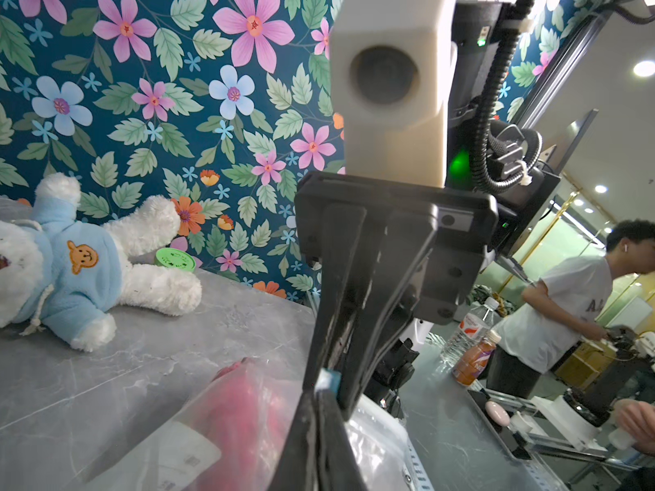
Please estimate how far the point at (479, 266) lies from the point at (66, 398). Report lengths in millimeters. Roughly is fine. 405
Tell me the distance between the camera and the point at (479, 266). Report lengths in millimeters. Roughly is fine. 136
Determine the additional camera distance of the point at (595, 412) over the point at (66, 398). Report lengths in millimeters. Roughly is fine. 526
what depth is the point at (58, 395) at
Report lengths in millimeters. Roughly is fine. 281
